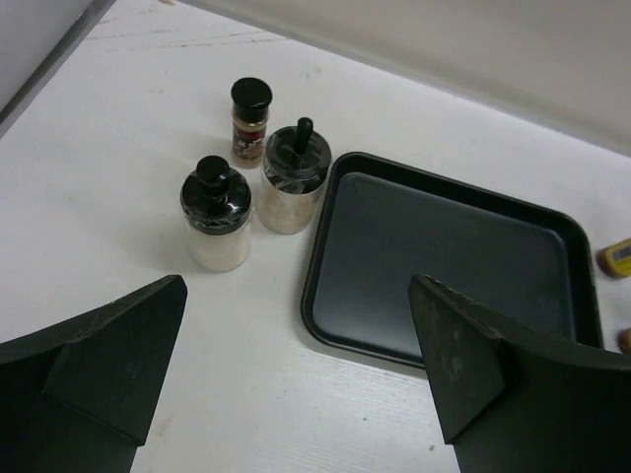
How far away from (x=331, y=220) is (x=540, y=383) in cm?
39.0

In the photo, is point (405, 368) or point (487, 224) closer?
point (405, 368)

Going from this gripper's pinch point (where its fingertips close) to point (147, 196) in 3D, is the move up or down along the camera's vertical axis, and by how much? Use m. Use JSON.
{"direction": "up", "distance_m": 0.067}

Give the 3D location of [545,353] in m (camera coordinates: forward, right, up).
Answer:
(0.072, 0.045, -0.021)

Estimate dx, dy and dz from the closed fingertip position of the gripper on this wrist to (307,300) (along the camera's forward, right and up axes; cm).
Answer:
(23.9, 0.4, -4.2)

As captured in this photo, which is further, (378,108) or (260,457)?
(378,108)

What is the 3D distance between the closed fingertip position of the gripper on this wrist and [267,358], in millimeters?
249

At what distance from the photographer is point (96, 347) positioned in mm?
90

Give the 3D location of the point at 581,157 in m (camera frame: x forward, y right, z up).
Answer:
(0.583, 0.418, 0.130)

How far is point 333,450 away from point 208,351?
0.489 feet

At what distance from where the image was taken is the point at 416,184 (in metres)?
0.489

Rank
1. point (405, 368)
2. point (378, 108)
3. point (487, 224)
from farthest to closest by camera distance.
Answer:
point (378, 108) > point (487, 224) > point (405, 368)

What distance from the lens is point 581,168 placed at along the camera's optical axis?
57.3 cm

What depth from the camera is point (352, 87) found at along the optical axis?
55.4 cm

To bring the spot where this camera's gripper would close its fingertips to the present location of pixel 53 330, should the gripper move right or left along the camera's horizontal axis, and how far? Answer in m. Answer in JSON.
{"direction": "left", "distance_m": 0.057}

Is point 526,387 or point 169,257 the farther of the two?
point 169,257

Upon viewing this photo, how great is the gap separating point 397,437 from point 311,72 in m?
0.477

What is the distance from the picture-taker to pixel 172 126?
468mm

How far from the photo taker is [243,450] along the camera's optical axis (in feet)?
1.112

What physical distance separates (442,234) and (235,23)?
1.405 feet

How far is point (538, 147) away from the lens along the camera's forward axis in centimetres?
57.4

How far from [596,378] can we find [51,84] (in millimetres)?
582

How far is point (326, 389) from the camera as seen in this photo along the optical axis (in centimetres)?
37.3

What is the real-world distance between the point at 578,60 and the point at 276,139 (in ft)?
1.520

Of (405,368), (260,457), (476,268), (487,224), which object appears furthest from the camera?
(487,224)

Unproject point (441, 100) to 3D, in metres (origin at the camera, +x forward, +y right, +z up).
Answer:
(0.577, 0.201, 0.214)

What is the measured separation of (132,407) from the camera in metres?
0.107
